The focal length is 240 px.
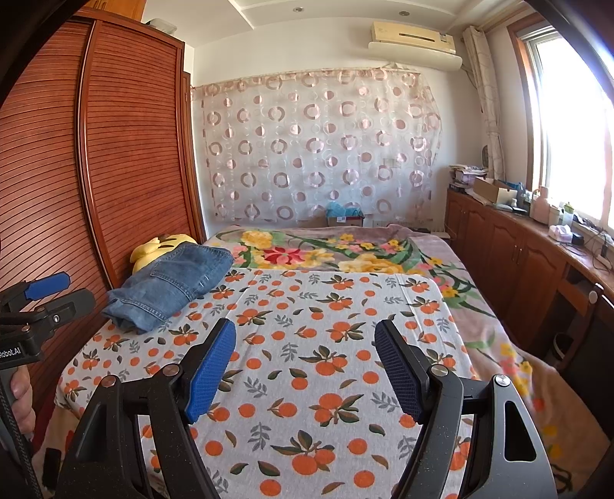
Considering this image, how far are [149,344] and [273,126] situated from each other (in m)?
1.514

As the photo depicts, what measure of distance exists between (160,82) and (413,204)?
1.748 metres

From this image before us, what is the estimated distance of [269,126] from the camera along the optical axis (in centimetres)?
142.6

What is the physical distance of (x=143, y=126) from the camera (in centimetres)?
69.7

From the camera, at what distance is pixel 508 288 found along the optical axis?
95.8cm

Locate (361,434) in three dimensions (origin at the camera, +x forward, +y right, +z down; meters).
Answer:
(0.223, 0.067, 0.211)

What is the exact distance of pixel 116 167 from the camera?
615 millimetres

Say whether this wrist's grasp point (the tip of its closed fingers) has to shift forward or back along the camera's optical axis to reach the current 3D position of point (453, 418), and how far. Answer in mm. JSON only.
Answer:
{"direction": "back", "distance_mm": 78}

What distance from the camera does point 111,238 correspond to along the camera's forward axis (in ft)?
2.109

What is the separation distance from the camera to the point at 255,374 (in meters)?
0.313

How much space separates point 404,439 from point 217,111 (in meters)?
1.898

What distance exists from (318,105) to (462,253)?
1.432m

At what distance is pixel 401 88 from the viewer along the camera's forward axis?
1229mm

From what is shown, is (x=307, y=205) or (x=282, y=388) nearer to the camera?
(x=282, y=388)

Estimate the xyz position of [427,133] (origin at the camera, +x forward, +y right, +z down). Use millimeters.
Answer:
(1348, 862, -897)

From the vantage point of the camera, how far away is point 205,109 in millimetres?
1376

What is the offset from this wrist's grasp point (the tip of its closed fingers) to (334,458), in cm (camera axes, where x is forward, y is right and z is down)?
(6.8, 3.1, 18.9)

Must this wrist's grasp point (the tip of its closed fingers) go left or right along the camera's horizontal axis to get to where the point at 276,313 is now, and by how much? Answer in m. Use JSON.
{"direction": "left", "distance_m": 0.058}

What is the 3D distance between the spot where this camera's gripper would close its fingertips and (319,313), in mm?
319

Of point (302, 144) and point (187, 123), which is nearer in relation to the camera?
point (187, 123)

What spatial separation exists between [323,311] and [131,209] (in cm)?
82.4

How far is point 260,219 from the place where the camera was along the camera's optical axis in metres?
1.700

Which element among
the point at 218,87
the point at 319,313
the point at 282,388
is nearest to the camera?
the point at 282,388

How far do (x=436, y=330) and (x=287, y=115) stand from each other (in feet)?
5.054

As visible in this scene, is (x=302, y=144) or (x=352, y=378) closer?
(x=352, y=378)

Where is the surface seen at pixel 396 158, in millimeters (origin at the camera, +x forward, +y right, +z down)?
(1453, 622, -696)

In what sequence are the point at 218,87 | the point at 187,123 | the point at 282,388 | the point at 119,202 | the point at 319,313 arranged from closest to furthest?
the point at 282,388 < the point at 319,313 < the point at 119,202 < the point at 187,123 < the point at 218,87
